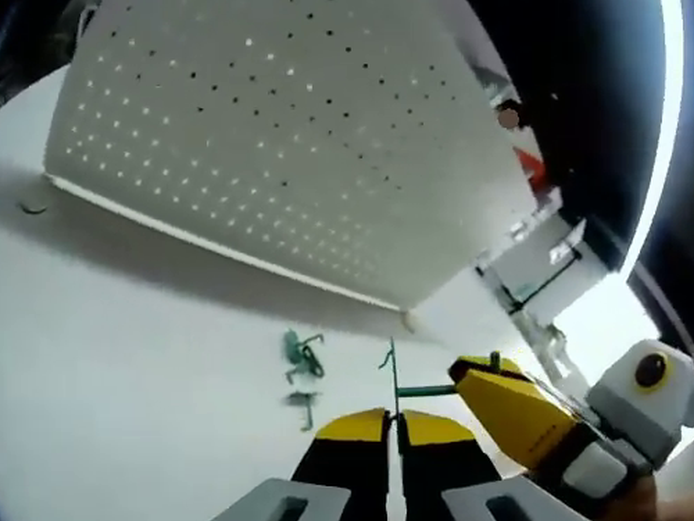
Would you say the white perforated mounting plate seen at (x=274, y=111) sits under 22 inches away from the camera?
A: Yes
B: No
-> A
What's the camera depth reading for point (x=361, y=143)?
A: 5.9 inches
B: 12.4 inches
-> B
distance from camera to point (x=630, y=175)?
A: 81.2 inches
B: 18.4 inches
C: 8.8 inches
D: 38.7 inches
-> A
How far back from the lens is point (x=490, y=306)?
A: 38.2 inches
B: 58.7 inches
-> B
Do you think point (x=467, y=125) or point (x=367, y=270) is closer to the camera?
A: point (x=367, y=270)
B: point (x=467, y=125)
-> B
